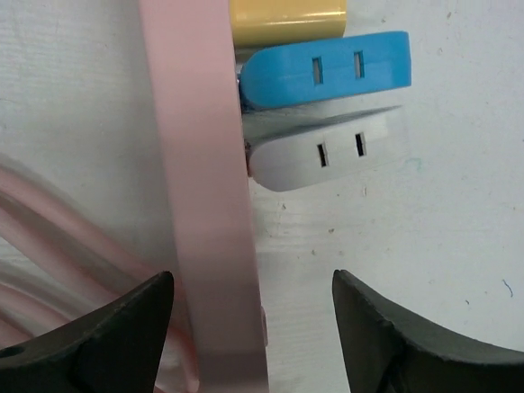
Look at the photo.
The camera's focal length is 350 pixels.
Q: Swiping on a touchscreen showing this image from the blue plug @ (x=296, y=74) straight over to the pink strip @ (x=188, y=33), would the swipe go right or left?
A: left
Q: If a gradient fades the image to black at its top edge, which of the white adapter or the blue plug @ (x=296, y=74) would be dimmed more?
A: the blue plug
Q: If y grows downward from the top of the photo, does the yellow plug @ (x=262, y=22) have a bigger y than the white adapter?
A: no
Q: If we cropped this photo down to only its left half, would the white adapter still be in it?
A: no
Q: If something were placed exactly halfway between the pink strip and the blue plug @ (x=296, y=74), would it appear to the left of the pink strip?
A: no
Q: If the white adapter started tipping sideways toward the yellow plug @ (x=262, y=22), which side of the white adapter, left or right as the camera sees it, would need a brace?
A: left
